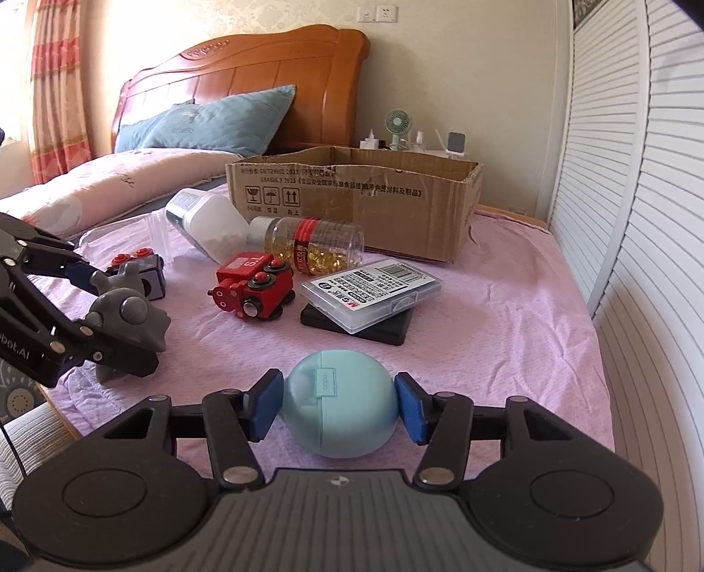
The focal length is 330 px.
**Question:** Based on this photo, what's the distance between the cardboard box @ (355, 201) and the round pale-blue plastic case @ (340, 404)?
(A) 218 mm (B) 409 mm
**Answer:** A

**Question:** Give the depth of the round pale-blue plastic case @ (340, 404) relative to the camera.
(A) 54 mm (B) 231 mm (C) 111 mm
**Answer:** C

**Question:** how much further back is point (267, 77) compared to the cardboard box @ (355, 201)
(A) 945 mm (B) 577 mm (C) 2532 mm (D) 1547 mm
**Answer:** A

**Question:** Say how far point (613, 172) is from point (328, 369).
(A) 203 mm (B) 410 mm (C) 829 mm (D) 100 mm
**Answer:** C

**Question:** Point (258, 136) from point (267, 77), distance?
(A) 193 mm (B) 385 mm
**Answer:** B

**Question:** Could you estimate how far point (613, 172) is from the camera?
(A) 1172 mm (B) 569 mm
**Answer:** B

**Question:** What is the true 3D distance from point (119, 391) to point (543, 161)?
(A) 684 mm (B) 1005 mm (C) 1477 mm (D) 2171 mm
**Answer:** C

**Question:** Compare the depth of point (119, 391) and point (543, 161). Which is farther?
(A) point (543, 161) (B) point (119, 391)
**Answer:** A

